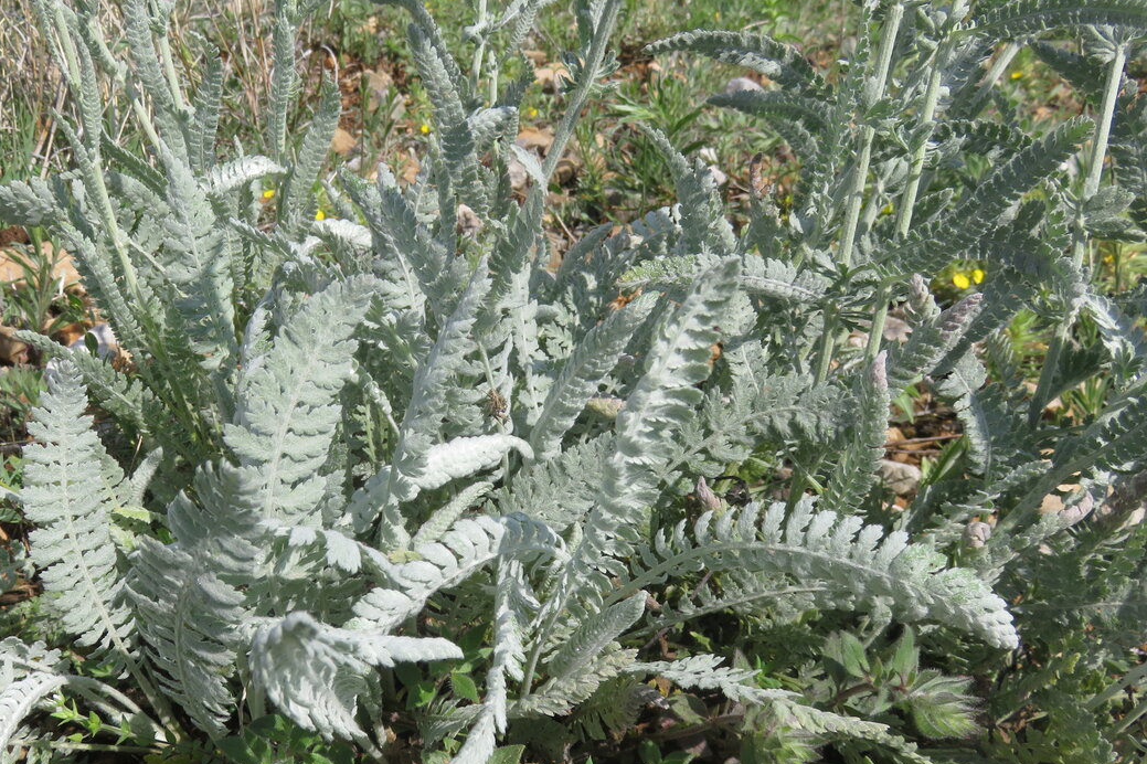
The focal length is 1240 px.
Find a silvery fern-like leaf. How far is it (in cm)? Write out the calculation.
Location: (651, 424)
Endpoints: (558, 613), (731, 257)
Span in pixels = sqrt((731 - 558)^2 + (613 - 257)^2) = 396 px
True span: about 11.8 cm
Depth = focal length * true span / span in pixels = 1240 * 11.8 / 396 = 36.9 cm
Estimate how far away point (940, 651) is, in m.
0.471
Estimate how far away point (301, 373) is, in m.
0.382
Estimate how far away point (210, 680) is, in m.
0.391
